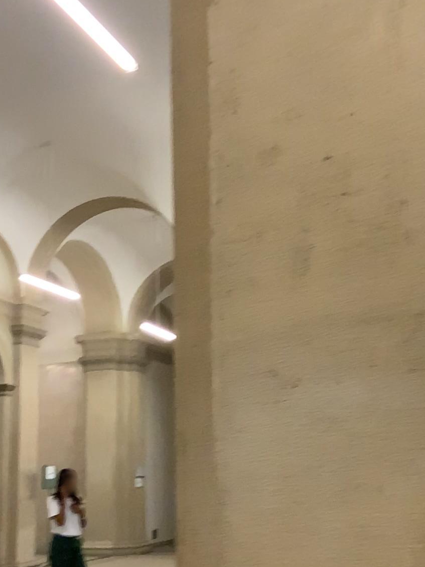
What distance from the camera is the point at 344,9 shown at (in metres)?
1.86

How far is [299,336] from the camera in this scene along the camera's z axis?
1.73 metres

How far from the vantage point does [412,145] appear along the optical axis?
1.73 metres

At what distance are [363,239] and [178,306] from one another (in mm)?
556

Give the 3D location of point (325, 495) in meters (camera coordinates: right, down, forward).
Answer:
(0.23, 0.44, 1.63)

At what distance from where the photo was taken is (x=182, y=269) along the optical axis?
2068 millimetres

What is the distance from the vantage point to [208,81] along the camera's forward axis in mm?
1963

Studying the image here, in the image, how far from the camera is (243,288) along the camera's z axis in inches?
70.9

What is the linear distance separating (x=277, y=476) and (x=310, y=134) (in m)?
0.76

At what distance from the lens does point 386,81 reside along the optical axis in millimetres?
1790

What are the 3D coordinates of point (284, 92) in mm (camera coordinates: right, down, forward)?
(164, -431, 1870)

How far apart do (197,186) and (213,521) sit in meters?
0.82

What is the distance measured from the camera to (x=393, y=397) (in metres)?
1.63

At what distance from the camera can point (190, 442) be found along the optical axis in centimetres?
193

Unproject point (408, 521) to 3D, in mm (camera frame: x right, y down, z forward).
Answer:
(391, 473, 1565)
